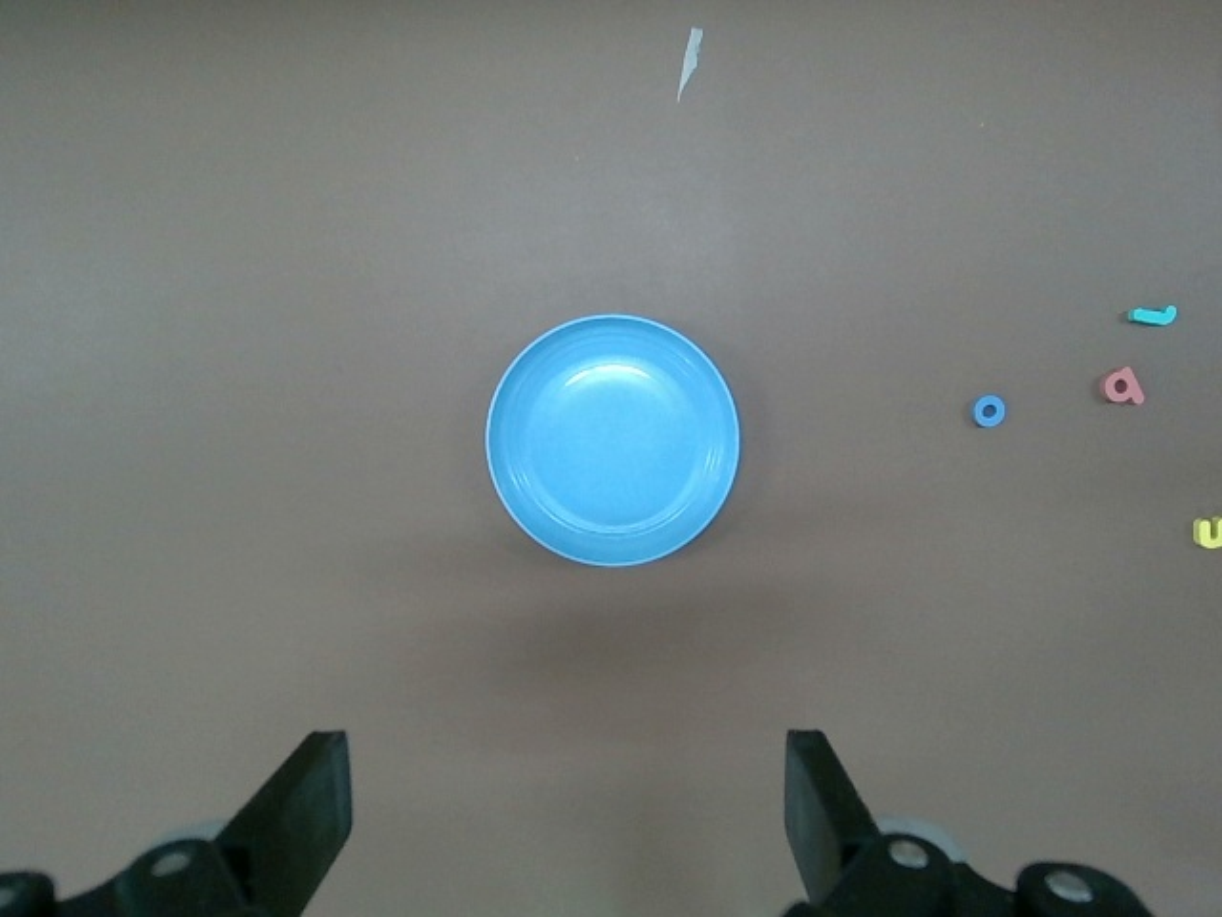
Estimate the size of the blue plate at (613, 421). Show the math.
True span ≈ 19.5 cm
Opposite edges: (487, 440), (737, 440)
Span in the image = 737 - 487 = 250 px
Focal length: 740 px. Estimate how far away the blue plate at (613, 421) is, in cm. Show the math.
Depth = focal length · true span / span in the image = 740 · 19.5 / 250 = 57.7 cm
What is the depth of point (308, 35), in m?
0.56
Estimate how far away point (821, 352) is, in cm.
58.7
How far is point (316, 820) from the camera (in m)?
0.13
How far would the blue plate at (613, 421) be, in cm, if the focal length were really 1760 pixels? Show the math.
Depth = focal length · true span / span in the image = 1760 · 19.5 / 250 = 137.3 cm
